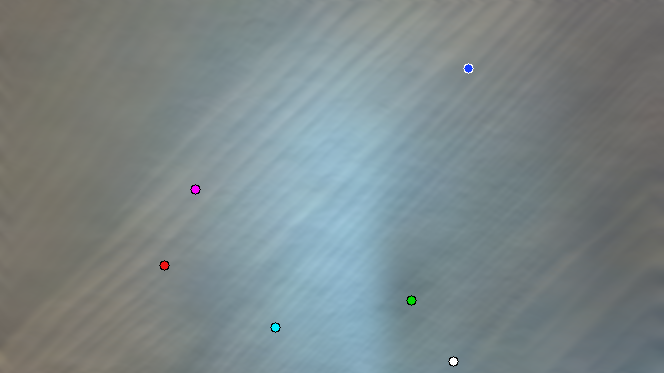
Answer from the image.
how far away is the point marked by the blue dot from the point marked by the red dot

around 17.4 centimetres

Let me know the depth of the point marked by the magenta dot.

around 33.6 centimetres

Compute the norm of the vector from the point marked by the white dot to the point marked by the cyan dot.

around 8.4 centimetres

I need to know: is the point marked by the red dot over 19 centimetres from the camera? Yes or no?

yes

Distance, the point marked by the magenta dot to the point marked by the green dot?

around 11.8 centimetres

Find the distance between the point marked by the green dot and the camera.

around 31.6 centimetres

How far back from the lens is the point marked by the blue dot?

around 31.6 centimetres

